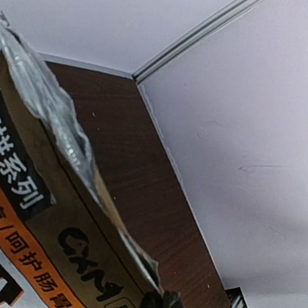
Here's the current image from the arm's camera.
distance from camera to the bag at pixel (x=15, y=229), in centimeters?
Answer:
10.6 centimeters or so.
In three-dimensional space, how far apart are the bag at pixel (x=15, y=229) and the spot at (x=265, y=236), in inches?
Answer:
They're about 26.4 inches apart.
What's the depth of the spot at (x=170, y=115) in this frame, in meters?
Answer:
Around 0.779 meters.
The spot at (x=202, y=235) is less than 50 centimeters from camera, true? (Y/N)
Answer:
N
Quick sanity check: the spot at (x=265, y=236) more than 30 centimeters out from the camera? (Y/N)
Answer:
Y
